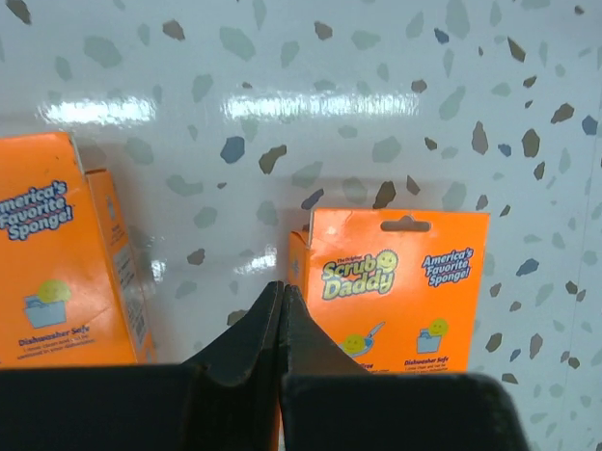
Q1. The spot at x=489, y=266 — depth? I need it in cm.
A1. About 26.1 centimeters.

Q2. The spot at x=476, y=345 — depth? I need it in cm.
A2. About 27.2 centimeters.

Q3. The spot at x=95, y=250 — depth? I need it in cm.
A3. About 16.1 centimeters.

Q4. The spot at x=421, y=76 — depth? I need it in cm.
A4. About 22.3 centimeters.

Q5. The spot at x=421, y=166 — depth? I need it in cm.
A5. About 23.4 centimeters.

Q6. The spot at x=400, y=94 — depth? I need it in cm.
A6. About 22.2 centimeters.

